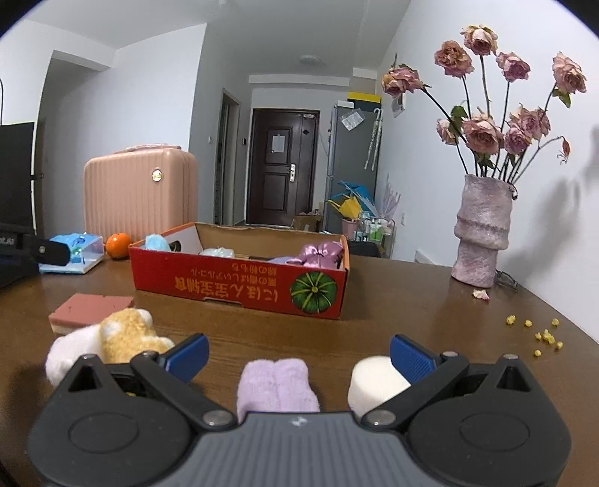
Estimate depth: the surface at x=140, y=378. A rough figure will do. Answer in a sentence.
It's 7 cm away.
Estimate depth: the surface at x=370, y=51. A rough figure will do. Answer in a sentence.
It's 247 cm away.
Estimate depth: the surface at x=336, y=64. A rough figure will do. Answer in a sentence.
It's 321 cm away.
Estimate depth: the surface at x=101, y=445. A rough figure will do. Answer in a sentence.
It's 4 cm away.
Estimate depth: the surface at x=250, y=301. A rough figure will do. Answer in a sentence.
It's 37 cm away.
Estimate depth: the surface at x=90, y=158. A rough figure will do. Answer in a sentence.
It's 256 cm away.
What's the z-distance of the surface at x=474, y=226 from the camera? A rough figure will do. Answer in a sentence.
That's 51 cm.
